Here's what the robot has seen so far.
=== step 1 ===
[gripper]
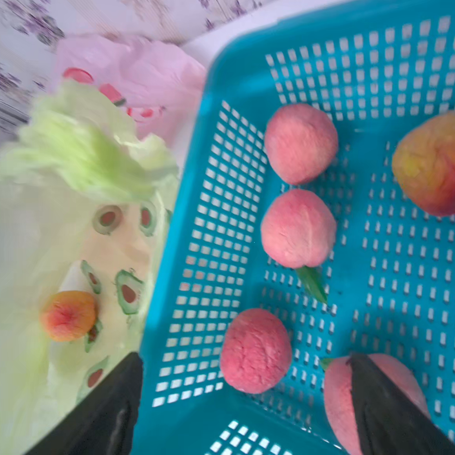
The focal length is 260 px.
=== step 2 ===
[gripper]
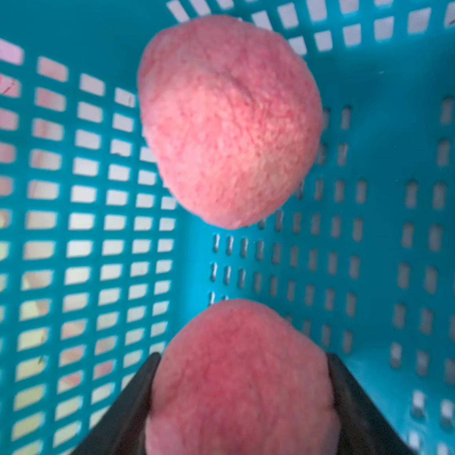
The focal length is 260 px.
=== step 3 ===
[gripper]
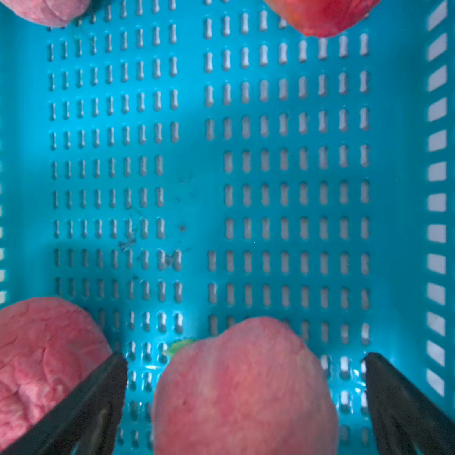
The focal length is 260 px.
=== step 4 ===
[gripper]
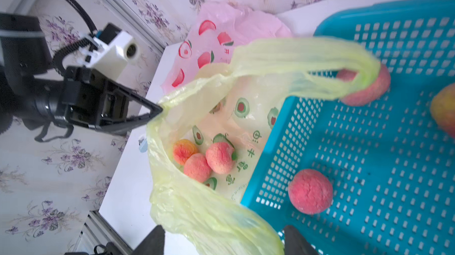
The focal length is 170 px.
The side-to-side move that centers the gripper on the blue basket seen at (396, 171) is 25.1 cm right.
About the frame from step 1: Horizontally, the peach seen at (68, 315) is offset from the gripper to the left.
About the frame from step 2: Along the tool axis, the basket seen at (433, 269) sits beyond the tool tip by 2.0 cm.
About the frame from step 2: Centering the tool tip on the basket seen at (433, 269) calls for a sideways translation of 7.3 cm right.
